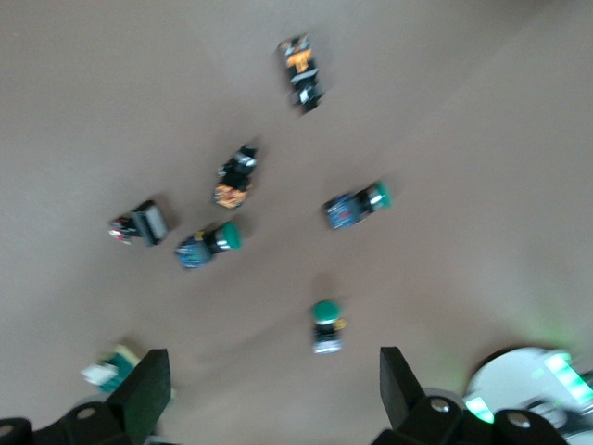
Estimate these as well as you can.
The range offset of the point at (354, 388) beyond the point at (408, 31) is 21 cm.
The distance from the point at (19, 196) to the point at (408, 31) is 50 cm.
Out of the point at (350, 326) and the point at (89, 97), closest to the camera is the point at (89, 97).
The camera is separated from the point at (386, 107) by 43 cm.
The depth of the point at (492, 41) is 41 cm.
